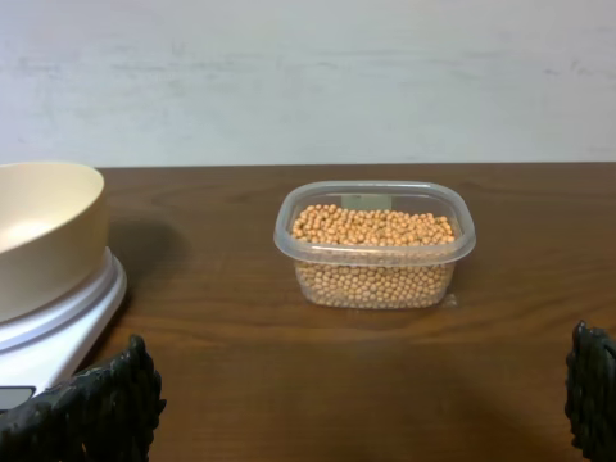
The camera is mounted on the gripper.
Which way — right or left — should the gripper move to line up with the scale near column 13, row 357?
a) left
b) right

a)

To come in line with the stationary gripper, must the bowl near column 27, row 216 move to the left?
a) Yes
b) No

b)

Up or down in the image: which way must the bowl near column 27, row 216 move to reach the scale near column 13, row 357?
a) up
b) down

b)

